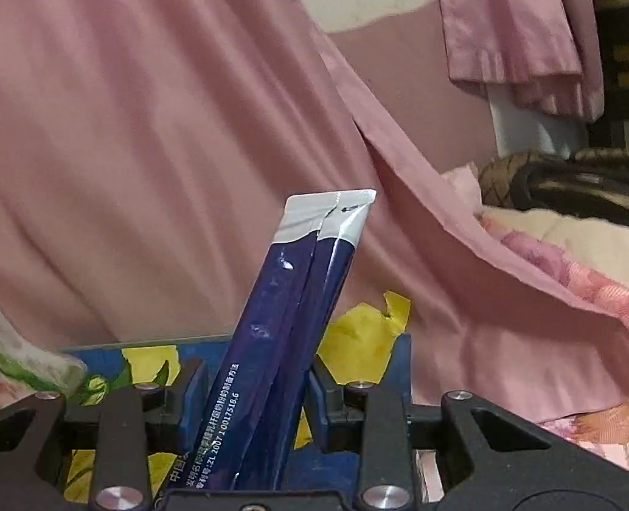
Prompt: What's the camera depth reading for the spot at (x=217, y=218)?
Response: The depth is 34.4 centimeters.

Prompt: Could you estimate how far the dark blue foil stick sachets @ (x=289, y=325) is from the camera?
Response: I'd say 13.8 centimeters.

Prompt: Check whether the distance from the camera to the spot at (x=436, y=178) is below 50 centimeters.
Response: yes

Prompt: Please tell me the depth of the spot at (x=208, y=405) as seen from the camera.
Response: 11.6 centimeters from the camera.

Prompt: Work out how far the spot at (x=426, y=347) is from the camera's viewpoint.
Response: Close to 31.0 centimeters.

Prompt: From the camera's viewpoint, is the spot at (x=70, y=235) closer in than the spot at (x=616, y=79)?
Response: yes

